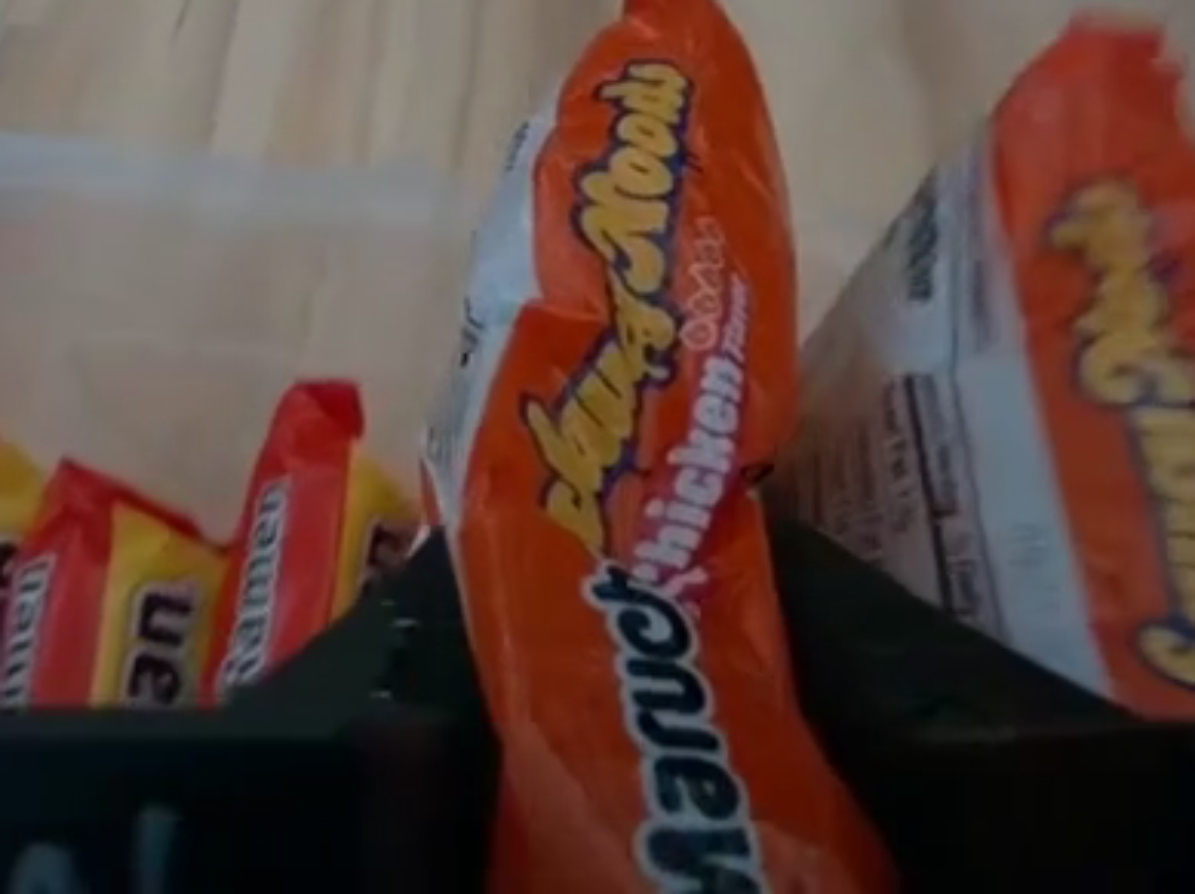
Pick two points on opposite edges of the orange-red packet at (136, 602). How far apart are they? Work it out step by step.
Physical span ≈ 3.6 cm
Endpoints: (12, 578), (214, 618)
Span in pixels = √((214 − 12)² + (618 − 578)²) = 206 px
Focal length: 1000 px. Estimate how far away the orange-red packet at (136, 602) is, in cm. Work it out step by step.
Distance from the camera = focal length × physical span / span in pixels = 1000 × 3.6 / 206 = 17.5 cm
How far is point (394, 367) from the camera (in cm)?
31.5
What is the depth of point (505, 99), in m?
0.37
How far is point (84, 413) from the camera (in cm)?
31.0
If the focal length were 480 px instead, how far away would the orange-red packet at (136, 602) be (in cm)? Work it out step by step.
Distance from the camera = focal length × physical span / span in pixels = 480 × 3.6 / 206 = 8.4 cm
